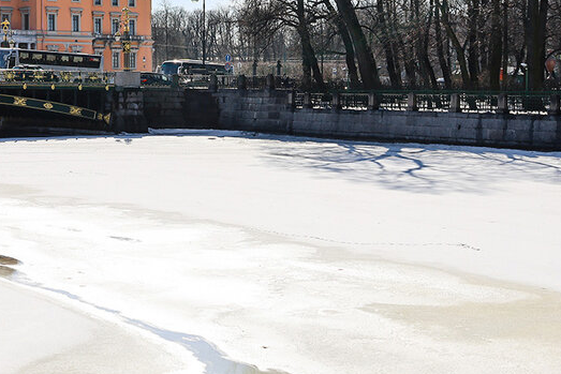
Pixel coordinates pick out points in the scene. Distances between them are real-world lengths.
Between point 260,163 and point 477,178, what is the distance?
27.8ft

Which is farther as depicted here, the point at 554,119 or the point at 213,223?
the point at 554,119

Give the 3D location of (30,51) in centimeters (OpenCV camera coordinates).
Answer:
(-1747, -944, 7267)

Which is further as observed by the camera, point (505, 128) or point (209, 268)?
point (505, 128)

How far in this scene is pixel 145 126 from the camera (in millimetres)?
58430

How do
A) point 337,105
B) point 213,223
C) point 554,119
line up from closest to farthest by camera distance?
point 213,223, point 554,119, point 337,105

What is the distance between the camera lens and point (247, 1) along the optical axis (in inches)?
2079

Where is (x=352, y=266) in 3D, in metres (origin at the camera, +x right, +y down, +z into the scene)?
(1.07, 1.20, 16.35)

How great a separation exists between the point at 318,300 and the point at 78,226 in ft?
25.5

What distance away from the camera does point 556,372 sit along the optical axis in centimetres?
1083

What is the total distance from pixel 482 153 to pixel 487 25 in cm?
942

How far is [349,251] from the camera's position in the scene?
17.7 metres

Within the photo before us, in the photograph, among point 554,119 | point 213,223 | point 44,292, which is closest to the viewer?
point 44,292

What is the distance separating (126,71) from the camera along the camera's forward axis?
2343 inches

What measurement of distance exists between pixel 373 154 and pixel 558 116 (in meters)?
7.23

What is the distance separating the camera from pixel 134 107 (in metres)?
58.5

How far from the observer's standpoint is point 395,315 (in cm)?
1316

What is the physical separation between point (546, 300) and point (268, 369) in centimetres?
479

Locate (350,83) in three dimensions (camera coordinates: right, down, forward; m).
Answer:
(3.65, -5.51, 56.33)

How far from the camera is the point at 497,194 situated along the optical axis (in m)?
26.8

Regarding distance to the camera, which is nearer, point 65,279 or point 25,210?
point 65,279

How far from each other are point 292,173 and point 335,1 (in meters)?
22.0

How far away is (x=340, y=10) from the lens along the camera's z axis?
51.4 meters
